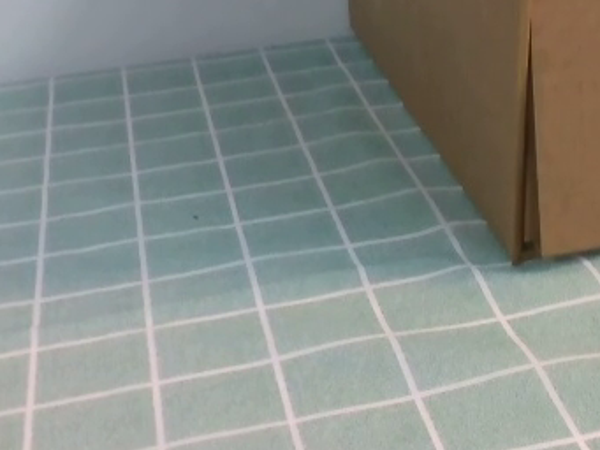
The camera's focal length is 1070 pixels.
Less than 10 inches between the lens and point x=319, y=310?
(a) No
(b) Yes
(a) No
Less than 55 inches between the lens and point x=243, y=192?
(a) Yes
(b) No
(a) Yes
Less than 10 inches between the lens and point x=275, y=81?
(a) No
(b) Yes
(a) No
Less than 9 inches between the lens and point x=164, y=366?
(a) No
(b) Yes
(a) No
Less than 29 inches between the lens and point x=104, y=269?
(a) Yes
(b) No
(a) Yes
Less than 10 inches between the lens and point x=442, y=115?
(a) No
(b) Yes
(a) No
